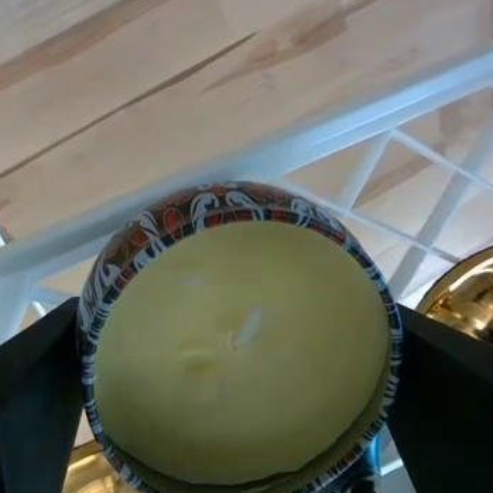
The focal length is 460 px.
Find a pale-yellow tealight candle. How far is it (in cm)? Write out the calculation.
Position in the image: (236, 345)
Edges: (136, 457), (344, 249)
Span in the image = sqrt((344 - 136)^2 + (457 - 249)^2) = 294 px
Actual span: about 5.3 cm
Distance = focal length * actual span / span in the image = 460 * 5.3 / 294 = 8.3 cm
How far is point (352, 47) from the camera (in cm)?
26.3
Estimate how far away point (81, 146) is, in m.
0.244
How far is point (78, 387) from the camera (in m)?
0.091
